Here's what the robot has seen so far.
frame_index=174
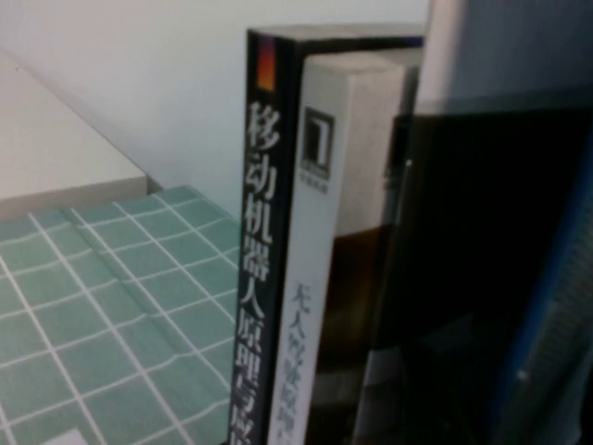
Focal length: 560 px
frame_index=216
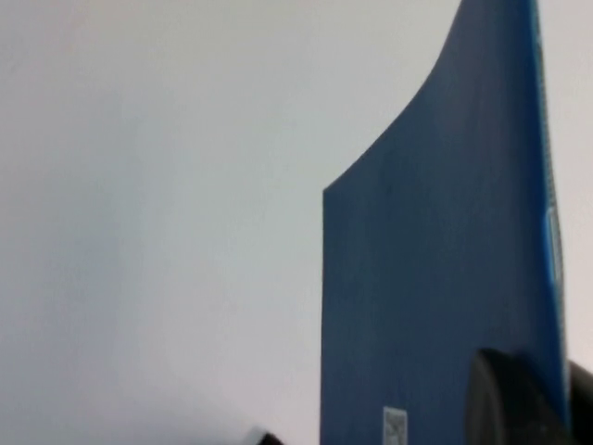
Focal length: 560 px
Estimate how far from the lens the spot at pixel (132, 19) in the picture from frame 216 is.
422 millimetres

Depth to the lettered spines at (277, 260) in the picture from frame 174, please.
114 millimetres

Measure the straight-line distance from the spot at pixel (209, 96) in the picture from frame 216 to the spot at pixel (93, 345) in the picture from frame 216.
206 millimetres

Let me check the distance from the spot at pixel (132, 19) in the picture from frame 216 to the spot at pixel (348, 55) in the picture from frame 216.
165 millimetres

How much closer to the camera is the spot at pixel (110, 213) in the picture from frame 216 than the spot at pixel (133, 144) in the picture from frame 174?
297 millimetres

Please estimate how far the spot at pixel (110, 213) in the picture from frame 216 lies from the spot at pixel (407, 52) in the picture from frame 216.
258 millimetres

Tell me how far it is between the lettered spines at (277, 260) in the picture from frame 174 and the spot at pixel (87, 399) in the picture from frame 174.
267 millimetres

